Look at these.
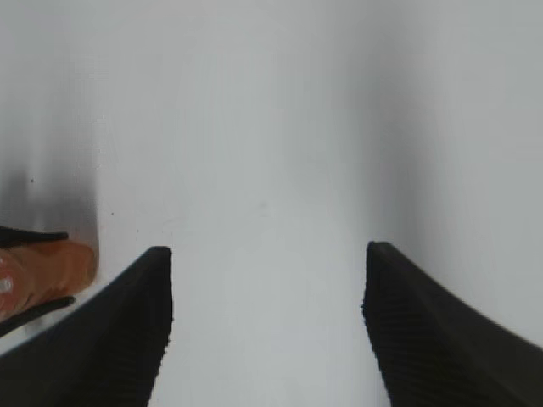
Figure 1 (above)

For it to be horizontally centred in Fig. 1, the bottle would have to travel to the right.
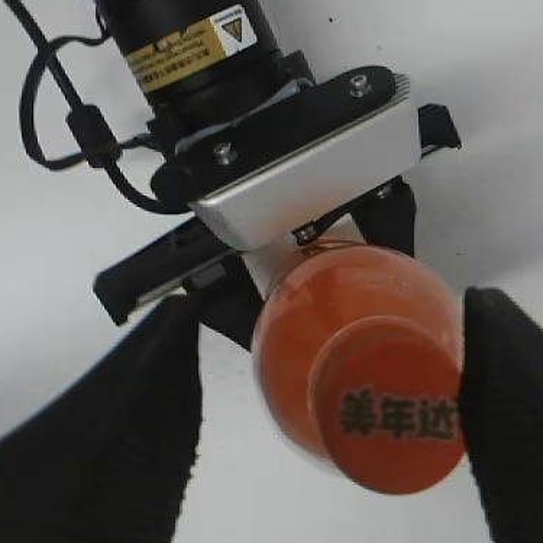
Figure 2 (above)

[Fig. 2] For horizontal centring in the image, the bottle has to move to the left.
